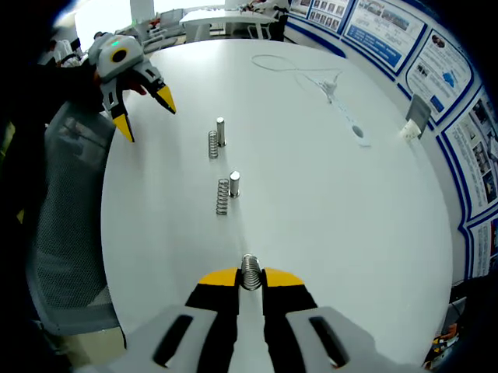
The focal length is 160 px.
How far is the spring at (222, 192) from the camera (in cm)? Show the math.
True size ≈ 5.3 cm
Endpoints: (221, 214), (224, 179)
Size in the image = √((224 - 221)² + (214 - 179)²) = 35 px
Depth = focal length × true size / size in the image = 160 × 5.3 / 35 = 24.2 cm
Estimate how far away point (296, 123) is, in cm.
31.6
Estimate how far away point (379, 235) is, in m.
0.244
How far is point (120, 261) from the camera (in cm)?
17.8
